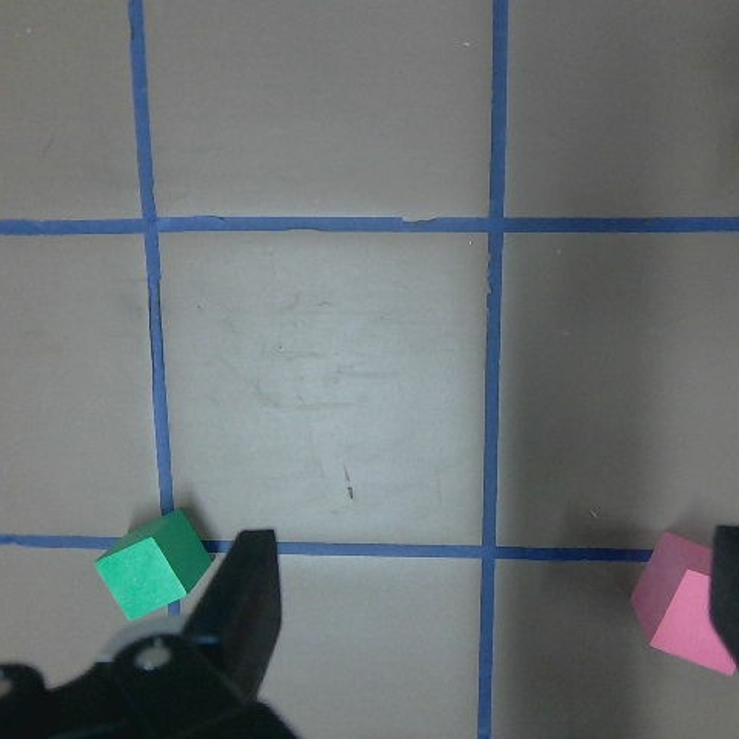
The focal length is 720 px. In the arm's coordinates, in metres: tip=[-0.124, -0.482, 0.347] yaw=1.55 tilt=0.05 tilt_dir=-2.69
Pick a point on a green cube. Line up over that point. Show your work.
Green cube: pixel (157, 562)
Where the gripper would land: (481, 342)
Gap right in the image ≈ -0.223 m
Gap up in the image ≈ -0.145 m
Image right, in the arm's axes = (cos(yaw), sin(yaw)) = (cos(1.55), sin(1.55)) = (0.021, 1.000)
Image up, in the arm's axes = (-sin(yaw), cos(yaw)) = (-1.000, 0.021)
Move = gap right × image right + gap up × image up = -0.223 × (0.021, 1.000) + (-0.145) × (-1.000, 0.021) = (0.140, -0.226) m
New position = tip + move = (-0.124, -0.482) + (0.140, -0.226) = (0.016, -0.708) m
Length of the move = √(0.140² + (-0.226)²) = 0.266 m
Lined up before the move (within 0.02 m)? 0.266 ≥ 0.02, so no
